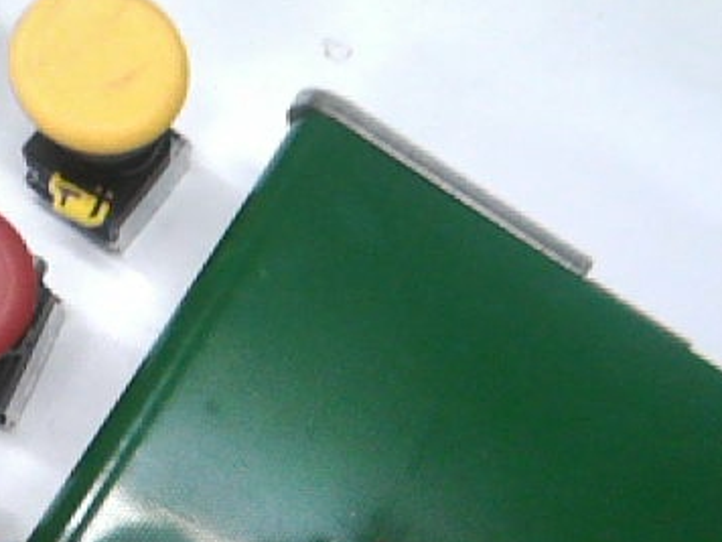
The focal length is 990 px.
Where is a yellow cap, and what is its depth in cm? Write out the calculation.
Location: (98, 53)
Edge pixels: (11, 69), (187, 69)
Size in the image = 187 - 11 = 176 px
Physical size: about 3.7 cm
Distance from the camera = focal length * physical size / size in the image = 990 * 3.7 / 176 = 20.8 cm
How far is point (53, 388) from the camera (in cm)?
27.2
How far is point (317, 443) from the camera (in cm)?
22.1
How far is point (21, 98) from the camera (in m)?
0.214
